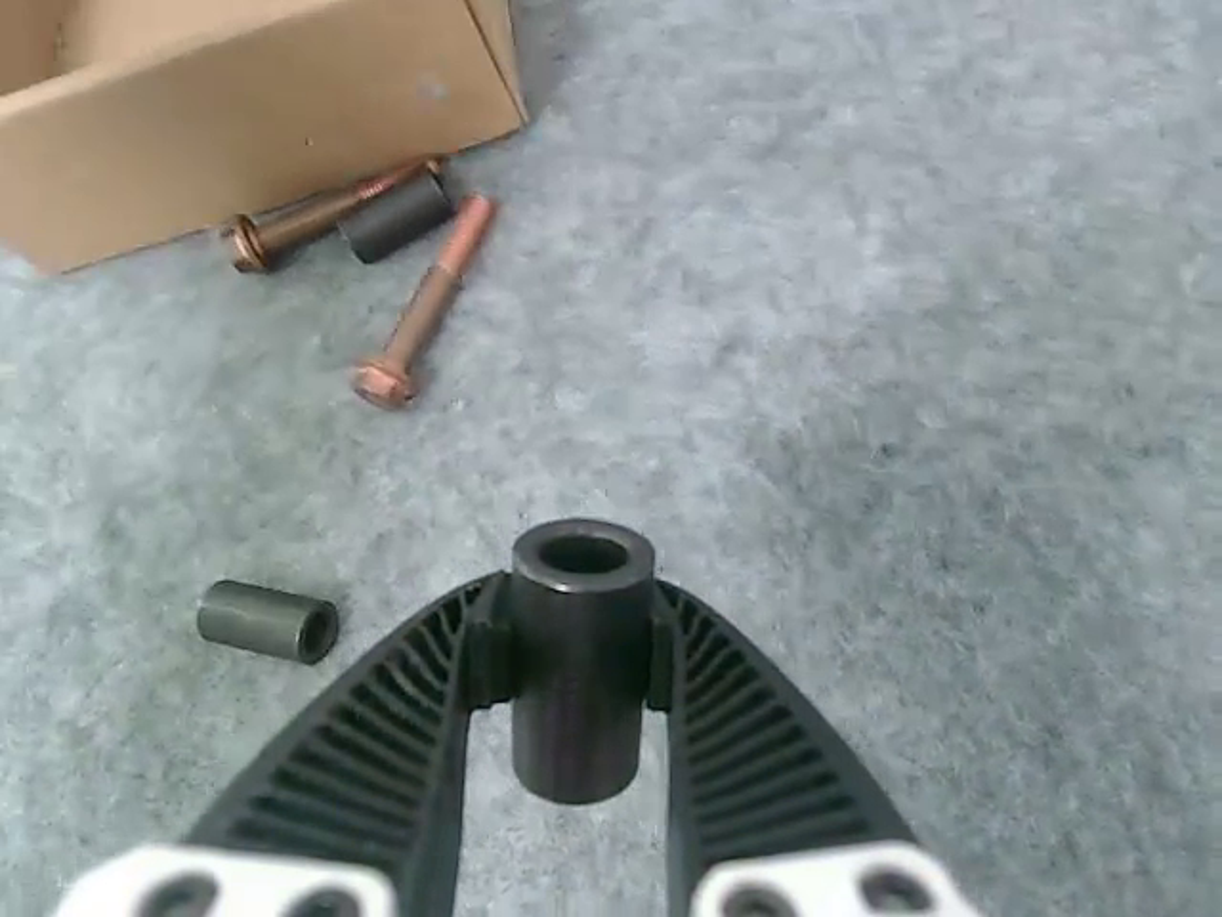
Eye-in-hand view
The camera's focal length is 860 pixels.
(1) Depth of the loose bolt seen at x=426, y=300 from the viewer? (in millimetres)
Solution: Depth: 265 millimetres.
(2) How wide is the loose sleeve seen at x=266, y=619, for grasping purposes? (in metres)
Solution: roughly 0.018 metres
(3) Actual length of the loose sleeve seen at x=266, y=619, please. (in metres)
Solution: 0.040 metres, roughly.
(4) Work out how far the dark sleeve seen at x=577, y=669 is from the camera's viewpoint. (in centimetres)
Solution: 11.8 centimetres, roughly.
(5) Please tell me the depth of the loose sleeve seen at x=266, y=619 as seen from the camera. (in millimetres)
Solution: Roughly 236 millimetres from the viewpoint.
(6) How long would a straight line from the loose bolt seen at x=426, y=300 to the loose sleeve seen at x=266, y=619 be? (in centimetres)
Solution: approx 10.4 centimetres
